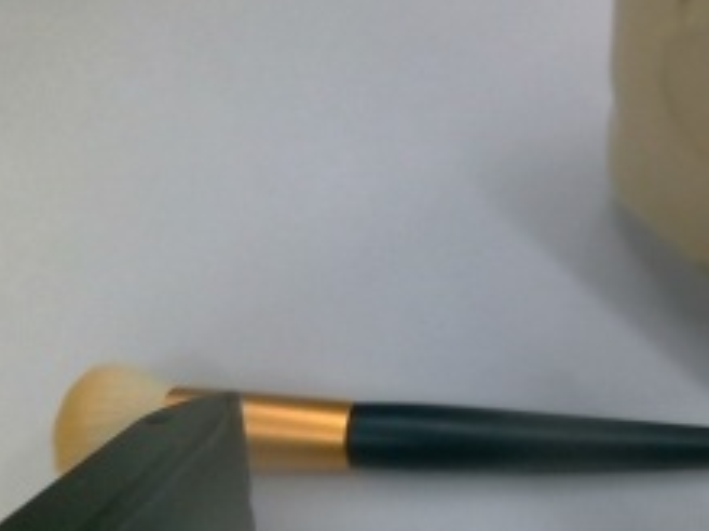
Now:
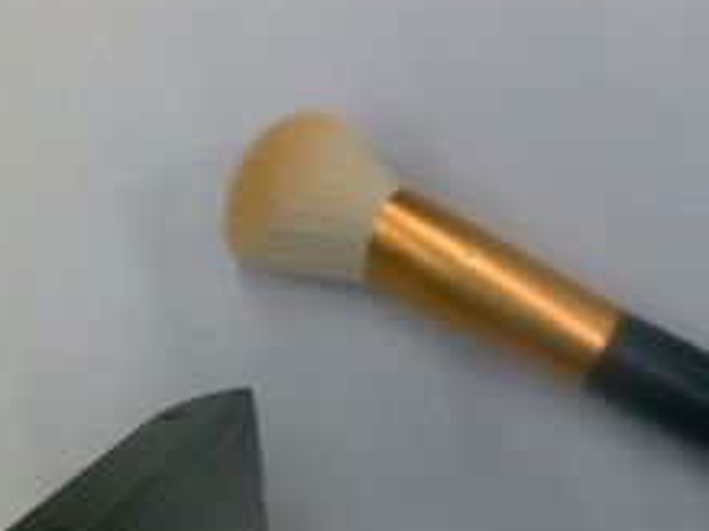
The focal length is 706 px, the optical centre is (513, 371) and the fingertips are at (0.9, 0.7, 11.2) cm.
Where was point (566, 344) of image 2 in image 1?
[320, 437]
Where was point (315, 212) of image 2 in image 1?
[112, 421]
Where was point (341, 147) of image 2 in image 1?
[122, 375]
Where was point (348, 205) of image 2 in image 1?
[136, 408]
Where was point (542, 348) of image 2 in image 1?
[307, 448]
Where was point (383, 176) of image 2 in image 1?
[161, 383]
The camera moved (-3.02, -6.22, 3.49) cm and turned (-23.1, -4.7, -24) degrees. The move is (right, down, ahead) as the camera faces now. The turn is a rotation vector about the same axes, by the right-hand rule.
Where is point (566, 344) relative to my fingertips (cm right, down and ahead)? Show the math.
Match in image 1: (320, 437)
Lens distortion: small
With the camera's turn undone = (320, 437) rotated by (23.1, 4.7, 24) degrees = (420, 76)
Parallax in y = 76 − 344 = -268 px
Pixels from centre = 76 − 371 = -295 px
Depth = (focal length × move down − pixels from centre × move ahead) ÷ parallax = (706 × (-6.22) − (-295) × 3.49) ÷ (-268) = (-4391.32 − (-1029.55)) ÷ (-268) = -3361.77 ÷ (-268) = 12.5 cm
Right of the camera = (x − centre x) × depth ÷ focal length = (566 − 513) × 12.5 ÷ 706 = 0.9 cm
Down from the camera = (y − centre y) × depth ÷ focal length = (344 − 371) × 12.5 ÷ 706 = -0.5 cm
From the fingertips = (right, down, depth) − fingertips = (0.9, -0.5, 12.5) − (0.9, 0.7, 11.2) = (0.0, -1.2, 1.3) cm
Would the fingertips close on that exact spot? no
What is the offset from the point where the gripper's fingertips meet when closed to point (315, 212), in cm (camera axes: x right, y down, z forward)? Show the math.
Match in image 1: (112, 421)
Lens distortion: small
With the camera's turn undone = (112, 421) rotated by (23.1, 4.7, 24) degrees = (225, -32)
Parallax in y = -32 − 212 = -244 px
Pixels from centre = -32 − 371 = -403 px
Depth = (focal length × move down − pixels from centre × move ahead) ÷ parallax = (706 × (-6.22) − (-403) × 3.49) ÷ (-244) = (-4391.32 − (-1406.47)) ÷ (-244) = -2984.85 ÷ (-244) = 12.2 cm
Right of the camera = (x − centre x) × depth ÷ focal length = (315 − 513) × 12.2 ÷ 706 = -3.4 cm
Down from the camera = (y − centre y) × depth ÷ focal length = (212 − 371) × 12.2 ÷ 706 = -2.7 cm
From the fingertips = (right, down, depth) − fingertips = (-3.4, -2.7, 12.2) − (0.9, 0.7, 11.2) = (-4.3, -3.4, 1.0) cm
Would the fingertips close on that exact spot? no
